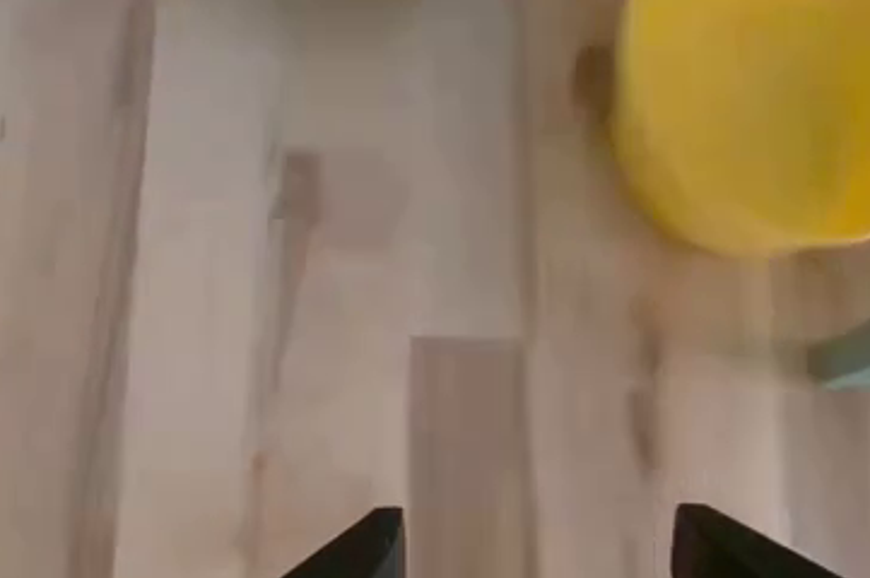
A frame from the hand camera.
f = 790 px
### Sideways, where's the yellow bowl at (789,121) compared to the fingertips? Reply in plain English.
Maybe 10.8 centimeters to the right.

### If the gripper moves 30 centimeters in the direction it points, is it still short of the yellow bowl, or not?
nope

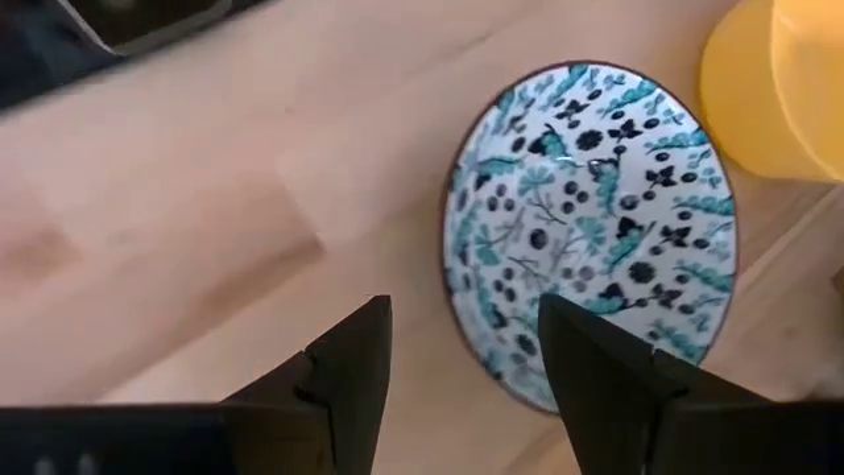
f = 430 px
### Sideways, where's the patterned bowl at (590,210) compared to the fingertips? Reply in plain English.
Maybe 6.0 centimeters to the right.

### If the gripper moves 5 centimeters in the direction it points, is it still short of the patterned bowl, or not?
yep

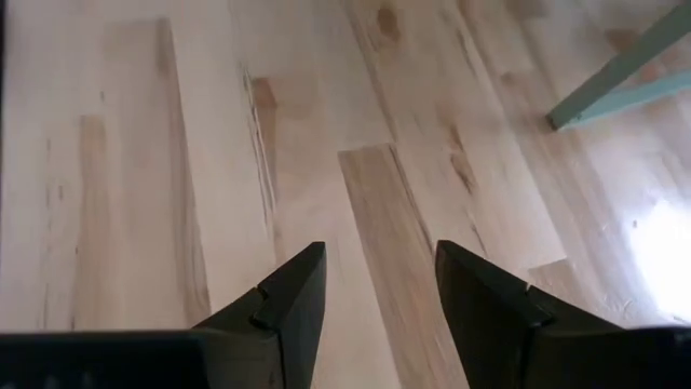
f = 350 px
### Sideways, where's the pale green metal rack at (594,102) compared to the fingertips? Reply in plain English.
Maybe 14.5 centimeters to the right.

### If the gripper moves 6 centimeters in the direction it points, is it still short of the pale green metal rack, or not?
yep

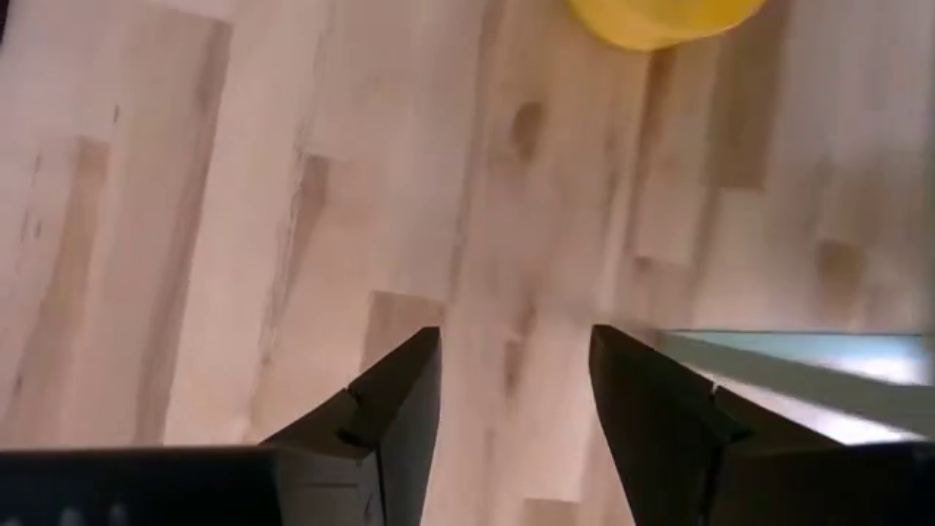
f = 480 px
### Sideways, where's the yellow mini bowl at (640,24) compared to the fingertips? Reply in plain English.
Maybe 6.8 centimeters to the right.

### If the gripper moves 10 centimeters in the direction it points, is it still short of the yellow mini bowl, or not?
yep

